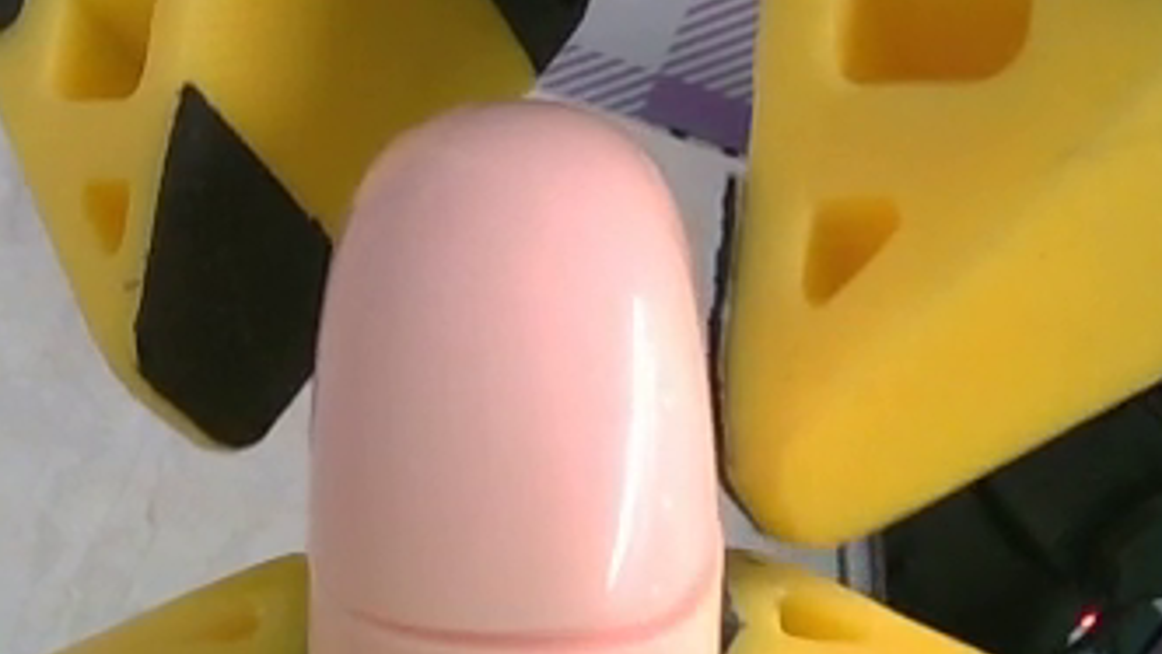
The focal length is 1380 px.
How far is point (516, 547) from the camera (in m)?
0.059
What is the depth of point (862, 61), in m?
0.080
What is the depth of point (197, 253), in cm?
9.8
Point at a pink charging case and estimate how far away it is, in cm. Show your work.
Pixel: (523, 449)
Opposite edges: (309, 535), (722, 535)
Size in pixels = 722 − 309 = 413 px
True size ≈ 1.9 cm
Distance = focal length × true size ÷ size in pixels = 1380 × 1.9 ÷ 413 = 6.3 cm
